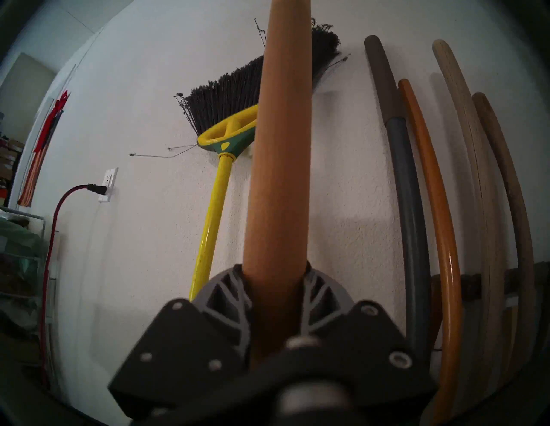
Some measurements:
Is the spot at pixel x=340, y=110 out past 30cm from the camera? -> Yes
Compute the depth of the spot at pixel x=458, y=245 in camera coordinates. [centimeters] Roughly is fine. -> 27
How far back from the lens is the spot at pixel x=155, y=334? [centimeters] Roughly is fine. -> 6
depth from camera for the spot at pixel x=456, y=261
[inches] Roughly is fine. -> 8
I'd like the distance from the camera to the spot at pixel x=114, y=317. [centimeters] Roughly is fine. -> 48
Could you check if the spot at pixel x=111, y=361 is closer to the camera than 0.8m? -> Yes
